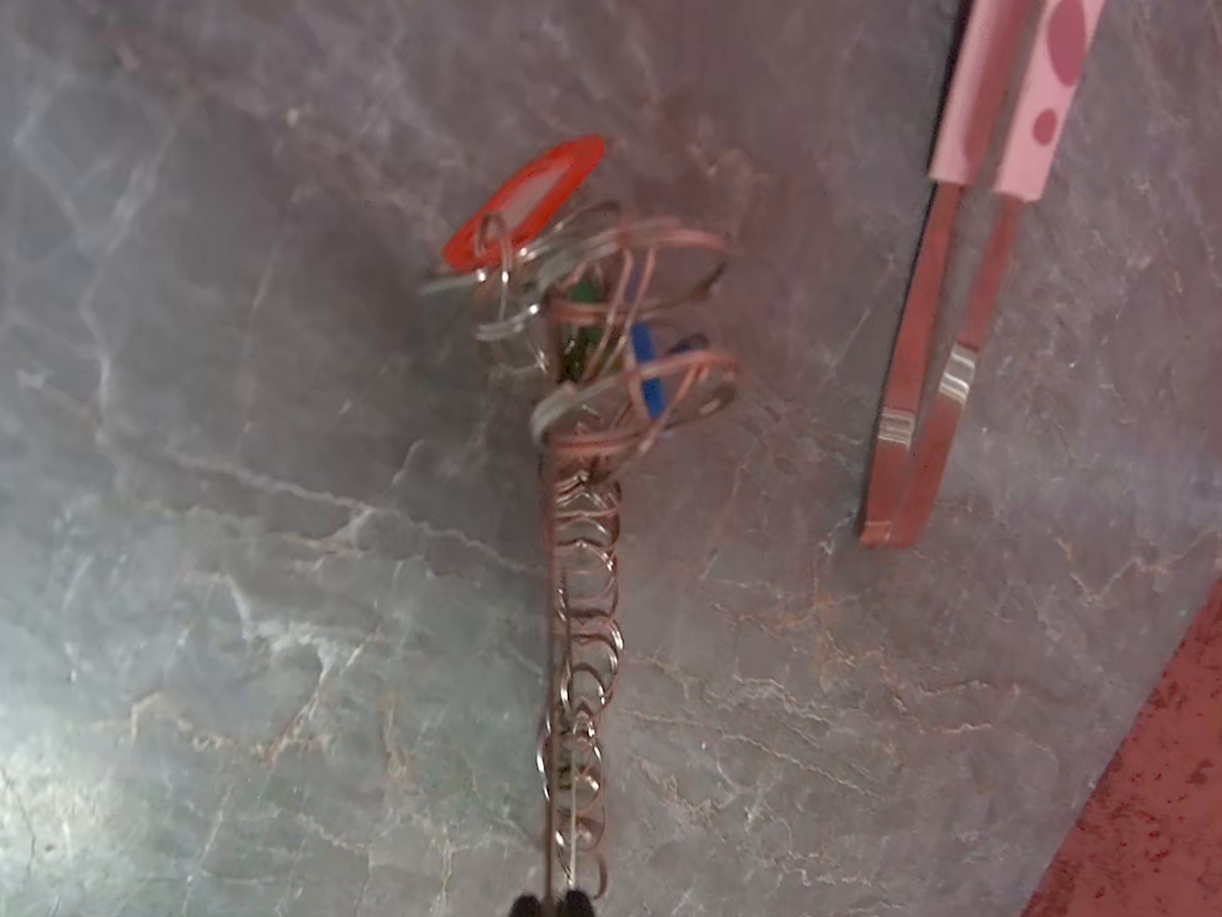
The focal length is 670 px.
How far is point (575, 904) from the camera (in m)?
0.09
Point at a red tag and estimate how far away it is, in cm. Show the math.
Location: (545, 183)
Opposite edges: (459, 271), (594, 136)
Span in pixels = √((594 − 459)² + (271 − 136)²) = 191 px
Actual span ≈ 4.3 cm
Depth = focal length × actual span / span in pixels = 670 × 4.3 / 191 = 15.1 cm
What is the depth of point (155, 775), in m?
0.14
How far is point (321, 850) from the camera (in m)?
0.17
